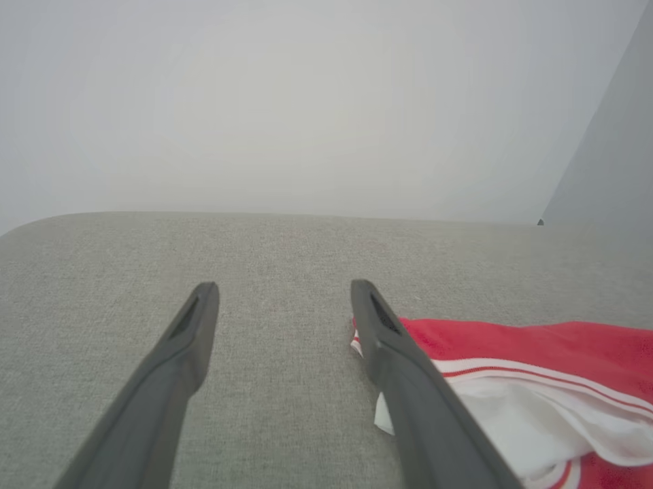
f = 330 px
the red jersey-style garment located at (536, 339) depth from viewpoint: 236 mm
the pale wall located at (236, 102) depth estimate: 505 mm
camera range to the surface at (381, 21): 474 mm
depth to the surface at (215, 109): 506 mm
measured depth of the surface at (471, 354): 219 mm
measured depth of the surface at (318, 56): 487 mm
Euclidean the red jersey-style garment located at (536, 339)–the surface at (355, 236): 193 mm
